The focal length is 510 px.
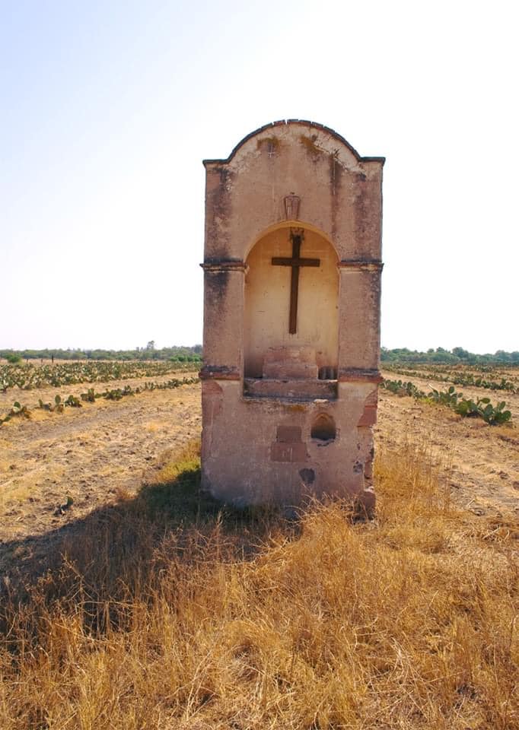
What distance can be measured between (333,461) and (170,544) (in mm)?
2510

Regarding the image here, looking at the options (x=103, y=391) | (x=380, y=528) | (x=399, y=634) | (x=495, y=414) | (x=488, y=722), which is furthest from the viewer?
(x=103, y=391)

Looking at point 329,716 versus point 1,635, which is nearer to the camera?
point 329,716

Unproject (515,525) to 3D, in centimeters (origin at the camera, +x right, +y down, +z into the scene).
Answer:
(315, 197, 623)

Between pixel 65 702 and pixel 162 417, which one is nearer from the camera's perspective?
pixel 65 702

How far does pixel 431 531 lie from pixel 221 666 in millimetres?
3182

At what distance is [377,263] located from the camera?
6.71 meters

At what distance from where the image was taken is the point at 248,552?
5.23m

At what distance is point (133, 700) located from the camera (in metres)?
3.01

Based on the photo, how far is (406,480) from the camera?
299 inches

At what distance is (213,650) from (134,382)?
28.9 meters

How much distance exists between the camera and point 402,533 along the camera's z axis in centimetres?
566

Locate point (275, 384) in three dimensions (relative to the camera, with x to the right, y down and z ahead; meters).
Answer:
(0.23, 0.28, 7.21)

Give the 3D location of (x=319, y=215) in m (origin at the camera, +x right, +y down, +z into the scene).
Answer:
(0.83, -2.04, 6.93)

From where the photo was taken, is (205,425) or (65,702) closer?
(65,702)

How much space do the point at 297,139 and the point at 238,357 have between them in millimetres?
3103

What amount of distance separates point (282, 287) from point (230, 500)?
365cm

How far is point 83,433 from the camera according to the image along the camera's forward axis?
13320mm

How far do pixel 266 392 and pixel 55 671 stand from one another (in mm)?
4477

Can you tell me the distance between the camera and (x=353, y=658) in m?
3.32

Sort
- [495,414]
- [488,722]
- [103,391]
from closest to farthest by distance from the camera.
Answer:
[488,722]
[495,414]
[103,391]

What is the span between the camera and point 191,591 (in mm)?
4125

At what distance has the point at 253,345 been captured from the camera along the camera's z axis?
8609 mm
